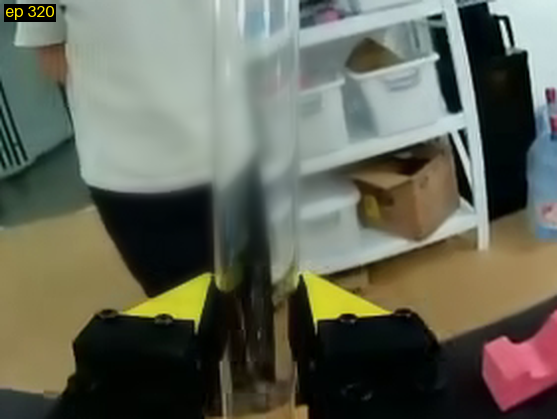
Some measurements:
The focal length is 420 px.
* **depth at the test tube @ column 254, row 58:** 9 cm
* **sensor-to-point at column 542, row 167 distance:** 133 cm
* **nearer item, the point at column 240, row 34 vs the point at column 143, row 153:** the point at column 240, row 34
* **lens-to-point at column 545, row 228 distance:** 140 cm
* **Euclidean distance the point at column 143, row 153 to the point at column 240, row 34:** 49 cm
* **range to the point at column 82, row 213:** 329 cm
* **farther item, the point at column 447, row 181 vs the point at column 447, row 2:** the point at column 447, row 181
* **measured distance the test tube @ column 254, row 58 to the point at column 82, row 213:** 360 cm
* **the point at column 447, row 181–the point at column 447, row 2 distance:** 66 cm
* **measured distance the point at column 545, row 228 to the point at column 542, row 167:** 25 cm
